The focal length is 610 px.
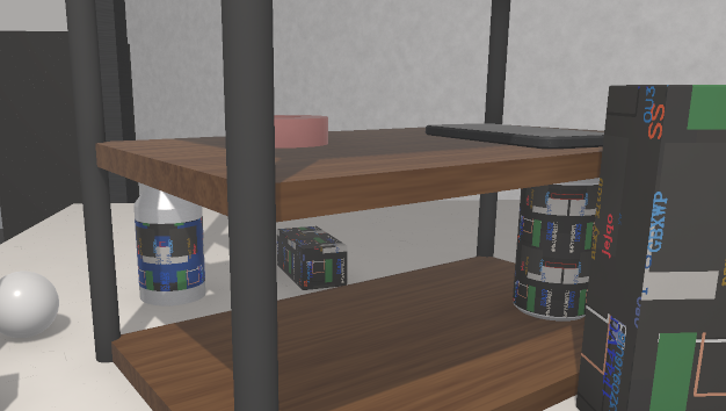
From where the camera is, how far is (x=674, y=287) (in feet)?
1.133

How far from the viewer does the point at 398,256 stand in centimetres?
78.9

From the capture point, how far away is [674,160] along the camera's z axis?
1.088 feet

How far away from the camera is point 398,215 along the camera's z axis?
1.044 meters

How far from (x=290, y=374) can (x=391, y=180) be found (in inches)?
7.33

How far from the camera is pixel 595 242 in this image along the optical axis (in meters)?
0.394

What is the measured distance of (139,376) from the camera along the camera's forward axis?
410 mm

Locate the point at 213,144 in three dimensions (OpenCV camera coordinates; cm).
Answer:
(-10.6, -4.3, 43.0)

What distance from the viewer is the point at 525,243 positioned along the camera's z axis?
53.3cm

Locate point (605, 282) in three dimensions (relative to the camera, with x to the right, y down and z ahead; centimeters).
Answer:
(14.7, 4.7, 38.2)

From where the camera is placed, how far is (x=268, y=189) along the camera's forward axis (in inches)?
9.64

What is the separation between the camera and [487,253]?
72.8 cm

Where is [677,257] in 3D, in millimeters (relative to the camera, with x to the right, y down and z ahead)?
(170, 28, 342)

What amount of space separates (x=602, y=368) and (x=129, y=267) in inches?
21.21
